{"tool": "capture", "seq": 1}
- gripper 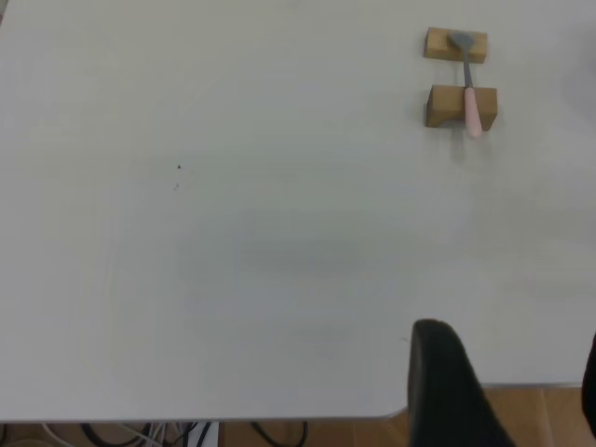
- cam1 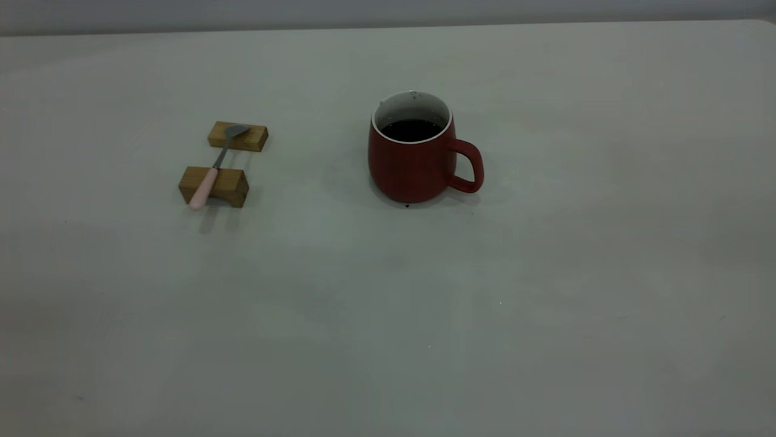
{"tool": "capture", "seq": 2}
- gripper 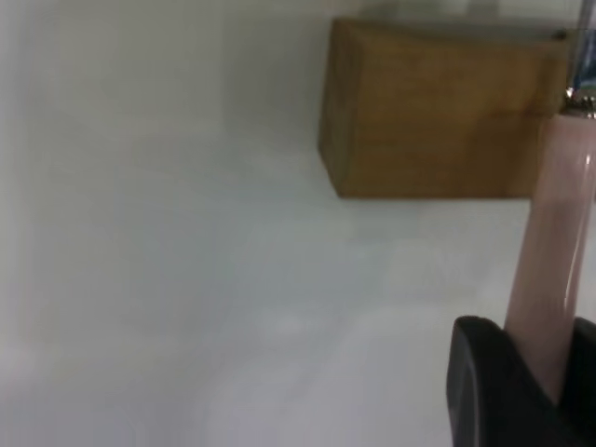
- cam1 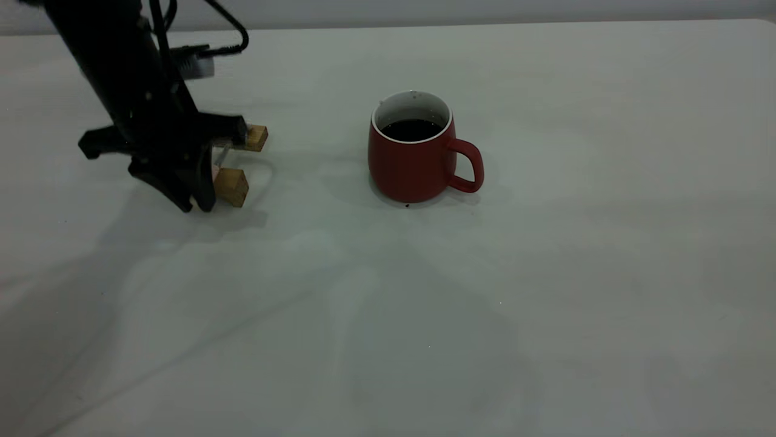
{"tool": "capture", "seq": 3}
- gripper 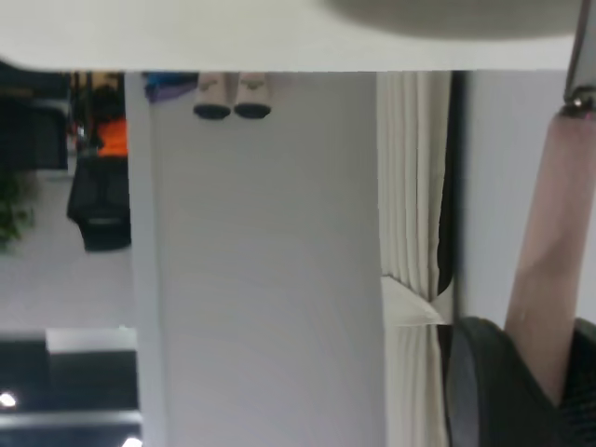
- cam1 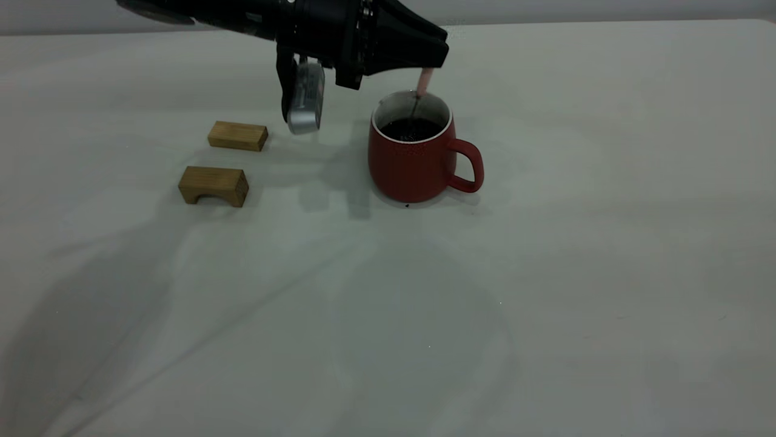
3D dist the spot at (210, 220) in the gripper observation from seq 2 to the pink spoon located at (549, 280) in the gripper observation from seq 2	0.085 m.
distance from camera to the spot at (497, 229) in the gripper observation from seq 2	0.170 m.
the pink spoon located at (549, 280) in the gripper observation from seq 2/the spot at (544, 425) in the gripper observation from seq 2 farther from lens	The pink spoon located at (549, 280) in the gripper observation from seq 2.
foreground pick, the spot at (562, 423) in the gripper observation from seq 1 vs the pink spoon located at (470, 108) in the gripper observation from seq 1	The pink spoon located at (470, 108) in the gripper observation from seq 1.
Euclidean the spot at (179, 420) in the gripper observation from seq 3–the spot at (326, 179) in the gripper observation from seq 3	0.808 m.
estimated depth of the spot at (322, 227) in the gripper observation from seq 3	1.559 m.
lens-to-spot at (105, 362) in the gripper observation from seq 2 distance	0.172 m.
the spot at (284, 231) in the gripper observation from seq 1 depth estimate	0.520 m.
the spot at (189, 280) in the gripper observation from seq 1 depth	0.501 m.
